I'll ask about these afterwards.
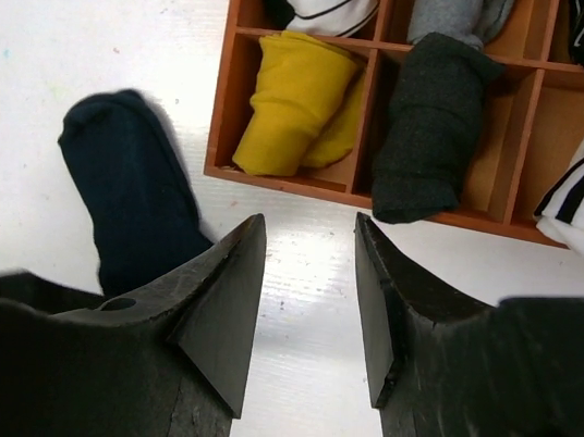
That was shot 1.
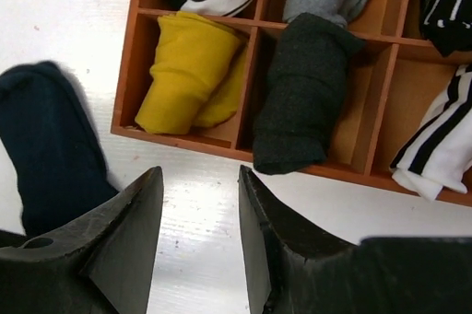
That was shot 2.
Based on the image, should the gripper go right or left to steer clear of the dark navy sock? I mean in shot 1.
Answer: right
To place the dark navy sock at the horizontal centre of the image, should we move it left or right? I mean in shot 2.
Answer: right
